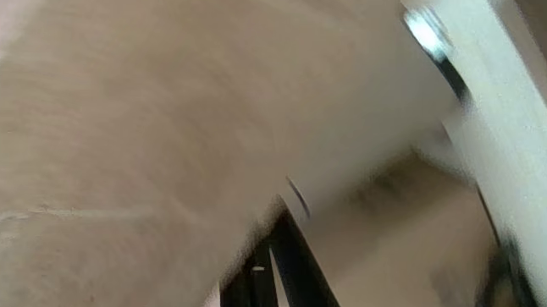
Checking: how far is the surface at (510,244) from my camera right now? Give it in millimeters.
948 millimeters
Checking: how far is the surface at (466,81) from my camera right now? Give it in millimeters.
769 millimeters
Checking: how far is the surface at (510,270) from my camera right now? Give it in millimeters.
975 millimeters
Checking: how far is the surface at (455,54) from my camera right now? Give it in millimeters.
755 millimeters
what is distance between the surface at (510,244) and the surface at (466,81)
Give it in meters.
0.333 meters
